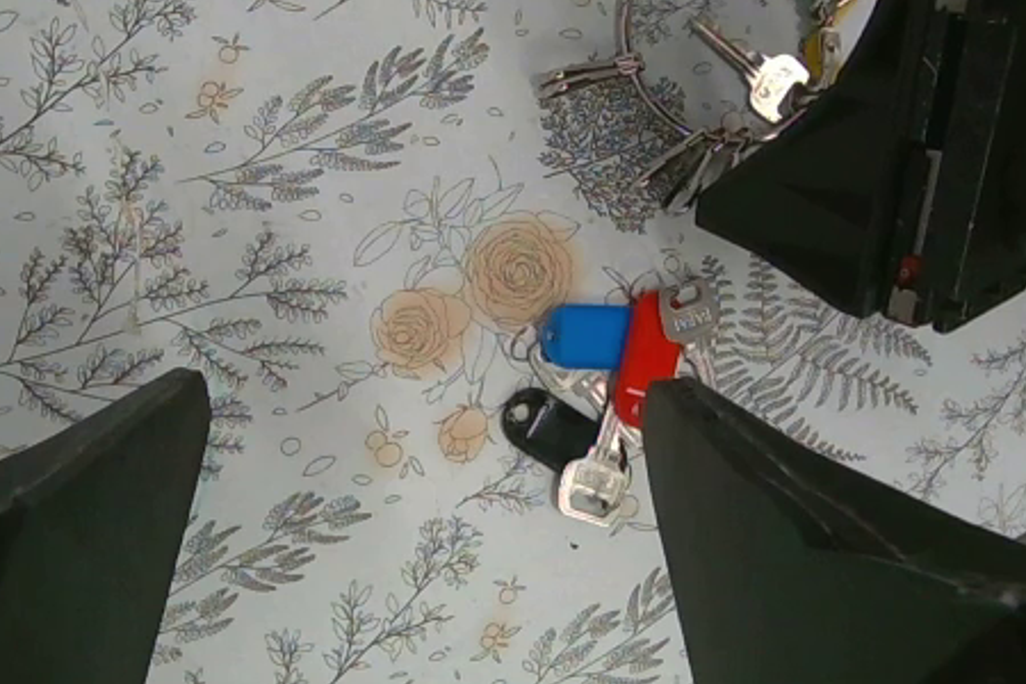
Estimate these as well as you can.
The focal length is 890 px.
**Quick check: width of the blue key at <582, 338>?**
Roughly 2.1 cm.

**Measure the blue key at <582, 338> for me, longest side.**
It's about 3.0 cm long.

